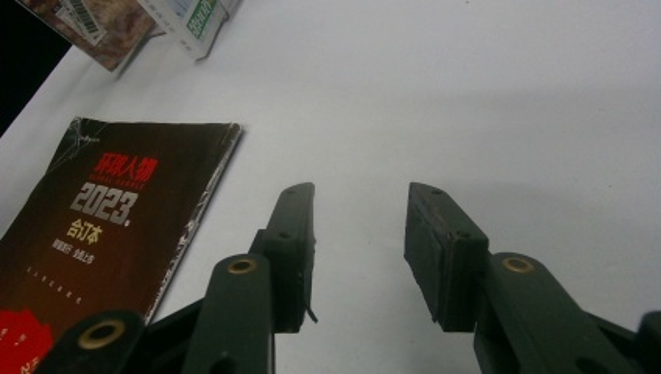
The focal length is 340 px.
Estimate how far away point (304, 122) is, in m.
0.196
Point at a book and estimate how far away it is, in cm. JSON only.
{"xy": [100, 234], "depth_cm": 22.4}
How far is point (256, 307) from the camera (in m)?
0.058
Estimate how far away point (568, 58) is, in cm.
14.5
